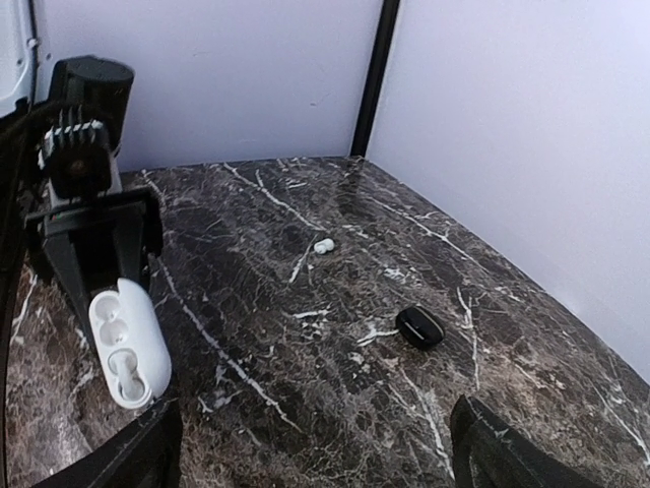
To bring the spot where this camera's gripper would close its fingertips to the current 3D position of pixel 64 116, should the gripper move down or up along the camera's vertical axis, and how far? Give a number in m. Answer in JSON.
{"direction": "up", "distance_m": 0.114}

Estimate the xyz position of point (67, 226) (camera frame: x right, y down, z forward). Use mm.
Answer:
(-156, -12, 181)

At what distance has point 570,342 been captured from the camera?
0.386 m

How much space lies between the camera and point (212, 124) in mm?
658

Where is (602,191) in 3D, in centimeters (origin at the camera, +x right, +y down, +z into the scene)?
(43.8, -8.1, 40.1)

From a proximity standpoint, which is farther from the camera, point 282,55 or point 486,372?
point 282,55

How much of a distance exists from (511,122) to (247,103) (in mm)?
514

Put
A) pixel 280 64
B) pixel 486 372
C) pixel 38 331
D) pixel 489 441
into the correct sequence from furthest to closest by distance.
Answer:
1. pixel 280 64
2. pixel 486 372
3. pixel 38 331
4. pixel 489 441

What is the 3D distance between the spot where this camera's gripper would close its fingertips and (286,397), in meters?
0.200

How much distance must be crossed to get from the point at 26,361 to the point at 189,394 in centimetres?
16.4

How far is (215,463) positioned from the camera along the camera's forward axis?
21.4cm

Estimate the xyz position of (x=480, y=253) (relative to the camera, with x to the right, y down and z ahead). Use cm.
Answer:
(27.8, 1.5, 54.1)

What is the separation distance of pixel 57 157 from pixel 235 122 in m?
0.593

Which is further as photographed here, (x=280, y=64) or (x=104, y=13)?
(x=280, y=64)

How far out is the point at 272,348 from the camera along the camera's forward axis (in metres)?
0.319

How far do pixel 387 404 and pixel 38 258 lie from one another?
302 mm

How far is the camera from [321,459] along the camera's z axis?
233mm

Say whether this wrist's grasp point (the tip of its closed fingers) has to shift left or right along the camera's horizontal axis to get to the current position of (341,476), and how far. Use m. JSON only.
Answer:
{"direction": "right", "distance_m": 0.020}

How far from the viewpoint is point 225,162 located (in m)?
0.721

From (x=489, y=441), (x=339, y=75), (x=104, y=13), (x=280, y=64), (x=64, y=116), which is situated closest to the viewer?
(x=489, y=441)

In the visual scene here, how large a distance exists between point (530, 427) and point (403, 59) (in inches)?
29.20

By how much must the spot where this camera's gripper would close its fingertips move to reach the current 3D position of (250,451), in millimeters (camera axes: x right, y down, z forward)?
(-49, 104, 134)

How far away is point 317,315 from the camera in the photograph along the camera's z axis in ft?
1.196

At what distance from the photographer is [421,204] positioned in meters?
0.662

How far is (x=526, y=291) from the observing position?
47.3 centimetres

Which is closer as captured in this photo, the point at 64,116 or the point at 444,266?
the point at 64,116

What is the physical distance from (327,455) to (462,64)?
26.56 inches
